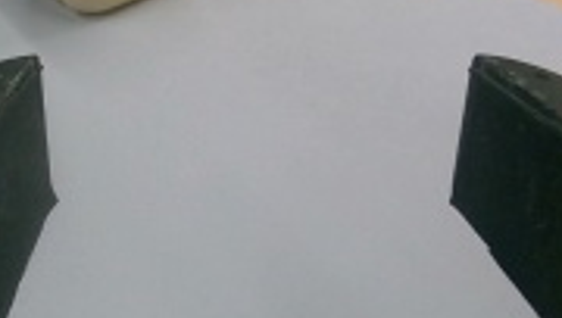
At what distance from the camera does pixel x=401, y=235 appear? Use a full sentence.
From the lens, pixel x=401, y=235 is about 0.267m away.
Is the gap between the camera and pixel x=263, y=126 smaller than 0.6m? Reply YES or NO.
YES
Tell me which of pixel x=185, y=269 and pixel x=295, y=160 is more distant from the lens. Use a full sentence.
When pixel x=185, y=269 and pixel x=295, y=160 are compared by camera distance, the farther is pixel x=295, y=160.
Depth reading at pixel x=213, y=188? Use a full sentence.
Along the camera's viewing axis, pixel x=213, y=188 is 0.287m out.
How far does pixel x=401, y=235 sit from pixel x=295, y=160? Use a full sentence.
The distance of pixel x=295, y=160 from pixel x=401, y=235 is about 0.059m.
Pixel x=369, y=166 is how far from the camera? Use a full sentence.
Relative to the camera, pixel x=369, y=166 sits at a depth of 0.297m.
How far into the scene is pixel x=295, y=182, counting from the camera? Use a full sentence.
Pixel x=295, y=182 is at a depth of 0.289m.
